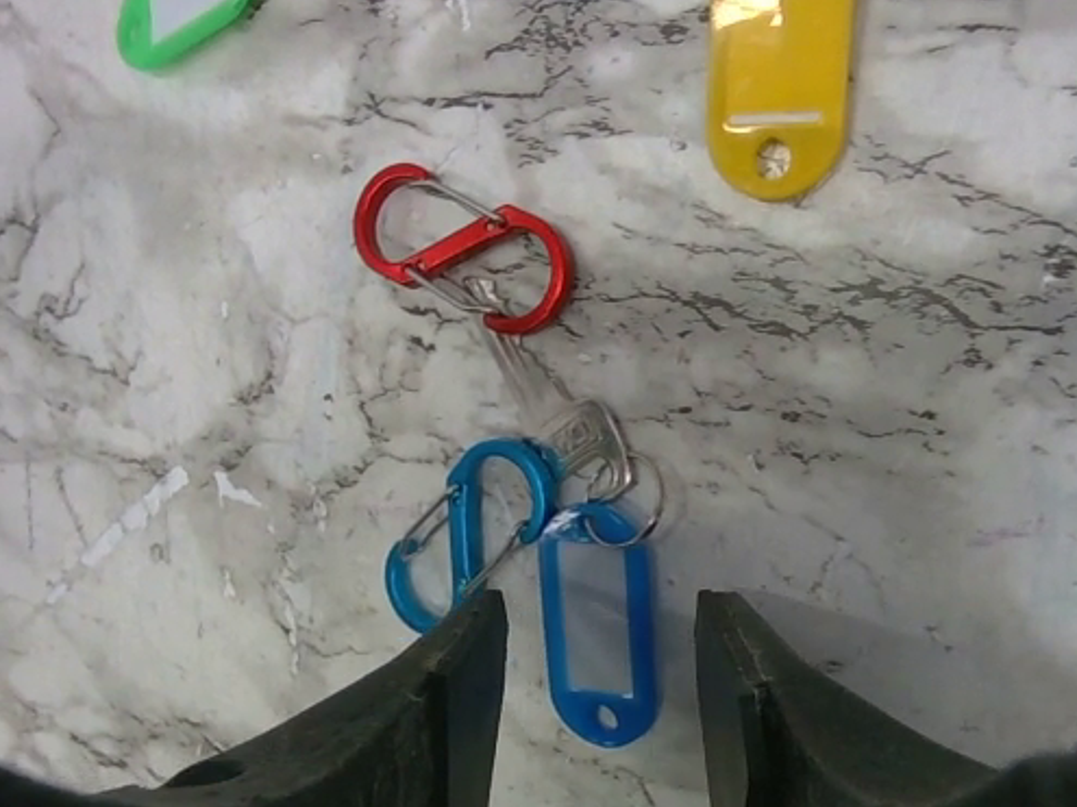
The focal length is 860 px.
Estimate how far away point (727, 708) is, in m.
0.106
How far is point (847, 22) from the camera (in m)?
0.124
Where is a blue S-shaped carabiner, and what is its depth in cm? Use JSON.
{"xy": [464, 497], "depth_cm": 17.5}
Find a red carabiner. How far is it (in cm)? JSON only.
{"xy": [497, 225], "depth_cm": 15.8}
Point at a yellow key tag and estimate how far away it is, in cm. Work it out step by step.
Location: (782, 29)
Endpoints: (709, 84), (846, 89)
Apparent span = sqrt((846 - 709)^2 + (89 - 84)^2) = 137 px
True span: about 2.1 cm
Distance from the camera = focal length * true span / apparent span = 860 * 2.1 / 137 = 13.2 cm
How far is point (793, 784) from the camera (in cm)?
6.7
